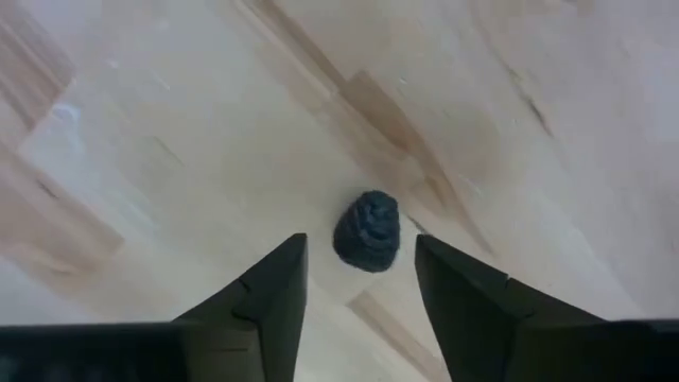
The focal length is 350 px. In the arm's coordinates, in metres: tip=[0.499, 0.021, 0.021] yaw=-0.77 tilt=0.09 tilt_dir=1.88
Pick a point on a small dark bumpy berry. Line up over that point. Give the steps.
Small dark bumpy berry: pixel (366, 242)
Spot straight below the gripper: (369, 235)
Gap right in the picture ~ -0.001 m
Gap up in the picture ~ -0.002 m
Picture right, in the arm's axes = (cos(yaw), sin(yaw)) = (cos(-0.77), sin(-0.77)) = (0.718, -0.696)
Picture up, in the arm's axes = (-sin(yaw), cos(yaw)) = (0.696, 0.718)
Move = gap right * picture right + gap up * picture up = -0.001 * (0.718, -0.696) + (-0.002) * (0.696, 0.718) = (-0.002, -0.001) m
Goal = tip + move = (0.499, 0.021) + (-0.002, -0.001) = (0.497, 0.020) m
Distance to move = sqrt((-0.002)**2 + (-0.001)**2) = 0.002 m
Already lined up (within 0.02 m)? 0.002 < 0.02, so yes
